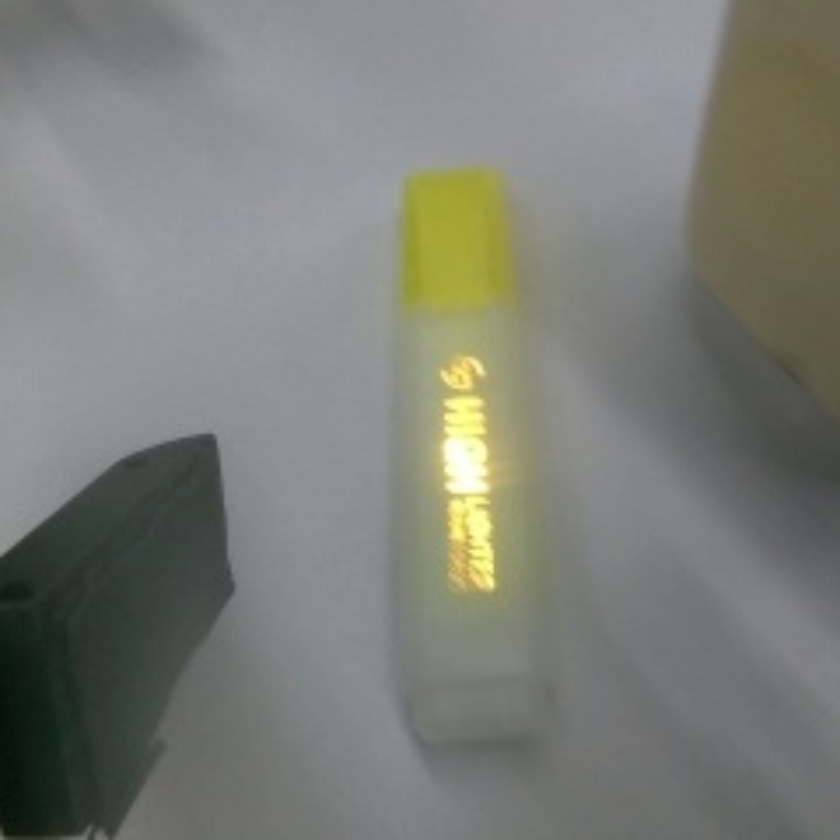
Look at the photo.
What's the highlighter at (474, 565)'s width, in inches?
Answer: A grasp on the highlighter at (474, 565) requires a jaw opening of about 0.9 inches.
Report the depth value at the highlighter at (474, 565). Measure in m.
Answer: The camera sees the highlighter at (474, 565) at a depth of 0.125 metres.
